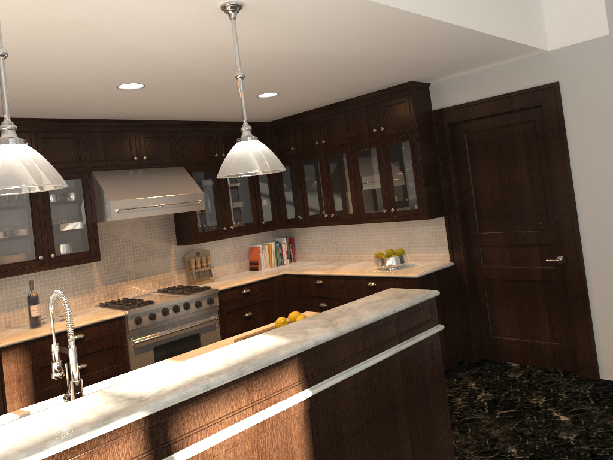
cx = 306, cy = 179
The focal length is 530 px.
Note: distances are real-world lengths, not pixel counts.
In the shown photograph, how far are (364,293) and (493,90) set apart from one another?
2.15 meters

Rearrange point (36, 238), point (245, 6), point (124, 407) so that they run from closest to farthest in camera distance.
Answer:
1. point (124, 407)
2. point (245, 6)
3. point (36, 238)

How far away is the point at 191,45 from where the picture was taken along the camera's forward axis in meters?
2.95

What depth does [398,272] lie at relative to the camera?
4703 millimetres

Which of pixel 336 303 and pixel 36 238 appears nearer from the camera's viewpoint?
pixel 36 238

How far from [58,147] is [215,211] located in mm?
1666

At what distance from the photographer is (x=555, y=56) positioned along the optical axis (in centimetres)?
417

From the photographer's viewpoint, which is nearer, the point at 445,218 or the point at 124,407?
the point at 124,407

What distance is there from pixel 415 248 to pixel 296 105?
1.84 m

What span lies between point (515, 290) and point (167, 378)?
3.60m

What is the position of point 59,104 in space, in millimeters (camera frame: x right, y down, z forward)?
(-1860, -568, 3980)

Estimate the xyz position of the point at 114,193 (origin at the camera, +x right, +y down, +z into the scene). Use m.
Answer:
(-1.65, 0.11, 4.54)

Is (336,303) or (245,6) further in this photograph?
(336,303)

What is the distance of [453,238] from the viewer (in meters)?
4.90

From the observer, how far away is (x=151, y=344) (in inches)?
178

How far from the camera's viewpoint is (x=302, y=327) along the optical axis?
2378 millimetres

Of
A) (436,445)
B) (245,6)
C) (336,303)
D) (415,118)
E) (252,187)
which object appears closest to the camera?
(245,6)

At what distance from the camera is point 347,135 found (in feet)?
17.5

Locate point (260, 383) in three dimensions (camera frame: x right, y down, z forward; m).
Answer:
(-0.17, 0.76, 1.98)

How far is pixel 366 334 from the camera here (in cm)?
243

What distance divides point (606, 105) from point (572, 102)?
0.79ft

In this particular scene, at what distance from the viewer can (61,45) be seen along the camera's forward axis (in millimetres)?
2695

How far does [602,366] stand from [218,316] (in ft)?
10.7
